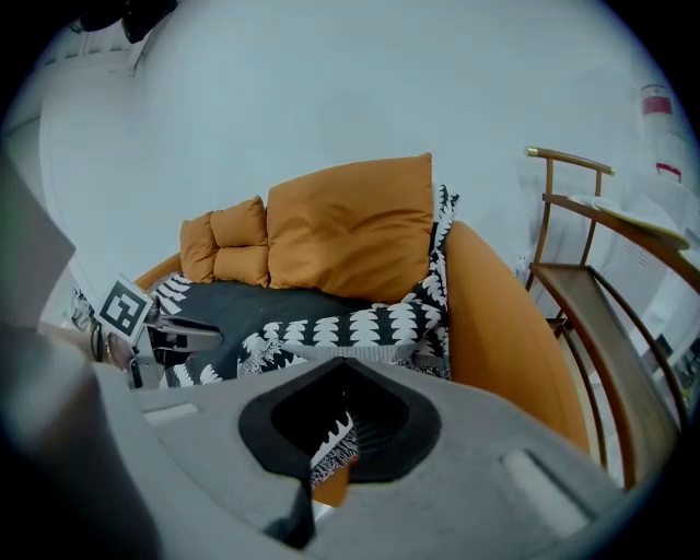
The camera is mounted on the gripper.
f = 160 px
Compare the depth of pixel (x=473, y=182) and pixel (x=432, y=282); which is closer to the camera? pixel (x=432, y=282)
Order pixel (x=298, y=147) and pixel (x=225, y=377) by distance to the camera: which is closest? pixel (x=225, y=377)
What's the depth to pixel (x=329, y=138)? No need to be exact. 44 centimeters
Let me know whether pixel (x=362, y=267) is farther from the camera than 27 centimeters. yes
